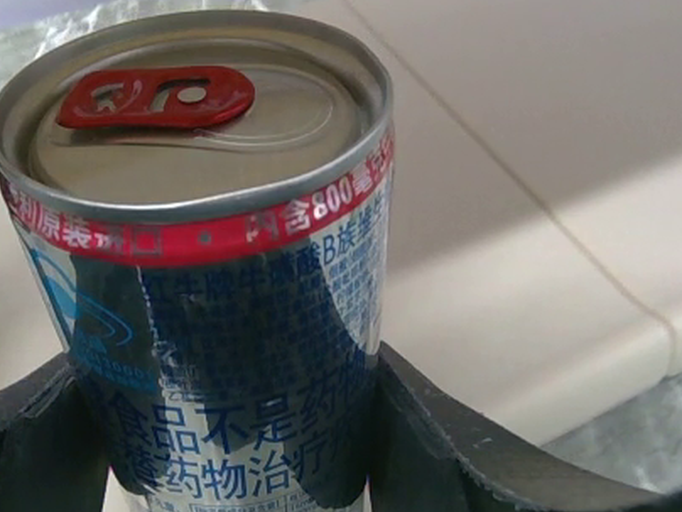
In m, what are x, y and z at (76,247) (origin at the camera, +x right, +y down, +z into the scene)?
(-0.029, -0.001, 0.071)

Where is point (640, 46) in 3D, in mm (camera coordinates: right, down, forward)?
(147, -103, 345)

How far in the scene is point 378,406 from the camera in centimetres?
12.0

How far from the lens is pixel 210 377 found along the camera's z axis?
0.085m

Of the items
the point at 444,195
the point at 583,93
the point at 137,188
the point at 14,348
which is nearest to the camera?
the point at 137,188

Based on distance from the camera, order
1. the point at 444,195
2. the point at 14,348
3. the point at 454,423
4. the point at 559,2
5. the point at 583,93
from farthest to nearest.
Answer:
the point at 559,2 → the point at 583,93 → the point at 444,195 → the point at 14,348 → the point at 454,423

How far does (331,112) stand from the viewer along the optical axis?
0.083 meters

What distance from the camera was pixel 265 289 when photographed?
0.077m

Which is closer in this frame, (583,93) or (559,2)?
(583,93)

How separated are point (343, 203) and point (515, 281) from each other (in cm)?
18.5

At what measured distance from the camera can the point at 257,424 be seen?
0.306 feet

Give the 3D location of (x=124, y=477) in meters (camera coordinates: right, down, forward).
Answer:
(-0.038, 0.039, 0.111)

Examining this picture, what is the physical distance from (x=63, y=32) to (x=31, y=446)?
361 millimetres

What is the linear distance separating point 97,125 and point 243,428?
0.046m

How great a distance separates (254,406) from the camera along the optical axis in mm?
91

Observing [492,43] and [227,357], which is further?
[492,43]

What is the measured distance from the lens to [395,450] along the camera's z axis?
0.108 m

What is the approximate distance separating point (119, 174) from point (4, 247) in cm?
20.7

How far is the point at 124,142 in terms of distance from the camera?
0.077 meters

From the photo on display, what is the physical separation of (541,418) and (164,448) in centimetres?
16.5

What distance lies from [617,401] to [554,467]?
0.593 ft

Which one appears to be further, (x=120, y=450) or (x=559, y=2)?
(x=559, y=2)

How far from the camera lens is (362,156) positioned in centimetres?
7.8
